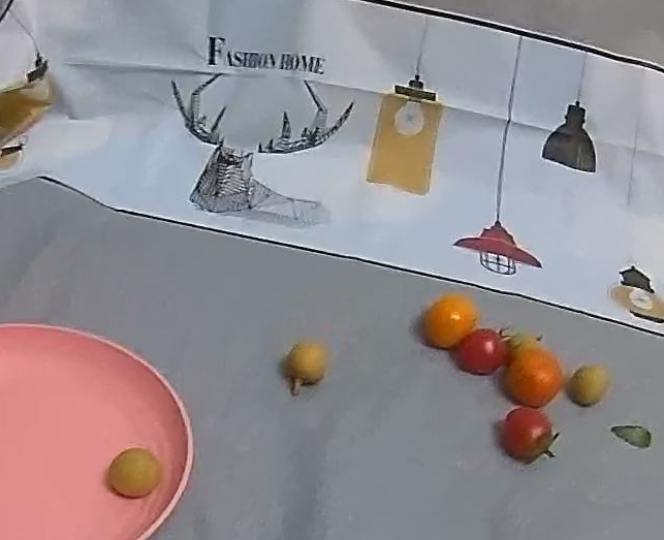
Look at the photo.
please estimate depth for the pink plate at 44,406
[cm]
42.9 centimetres.
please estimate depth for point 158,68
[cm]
75.8 centimetres.
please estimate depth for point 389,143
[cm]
76.1 centimetres.
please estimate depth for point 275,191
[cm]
70.3 centimetres.
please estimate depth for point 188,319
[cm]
53.8 centimetres.
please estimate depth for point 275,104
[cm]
74.8 centimetres.
